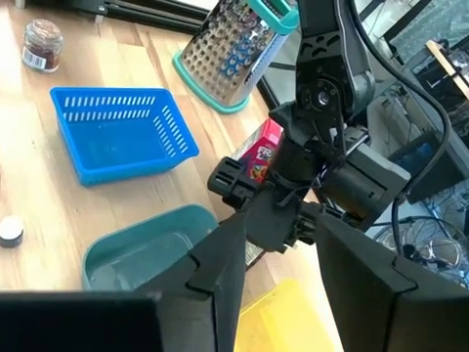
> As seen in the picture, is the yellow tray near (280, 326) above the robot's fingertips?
No.
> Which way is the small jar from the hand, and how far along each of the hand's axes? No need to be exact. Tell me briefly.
Go 11in to the left, 3in up and 13in forward.
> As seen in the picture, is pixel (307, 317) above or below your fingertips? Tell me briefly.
In the picture, pixel (307, 317) is below the fingertips.
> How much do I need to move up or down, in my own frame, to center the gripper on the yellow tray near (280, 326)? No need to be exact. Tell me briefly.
Should be 11in down.
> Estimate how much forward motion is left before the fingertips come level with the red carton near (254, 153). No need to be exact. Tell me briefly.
Something like 13in.
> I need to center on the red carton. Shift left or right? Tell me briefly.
I'm going with left.
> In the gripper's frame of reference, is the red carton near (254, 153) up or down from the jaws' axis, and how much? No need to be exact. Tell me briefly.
Move the gripper 3in down.
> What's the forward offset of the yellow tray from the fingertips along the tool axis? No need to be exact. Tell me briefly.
Close to 9in.
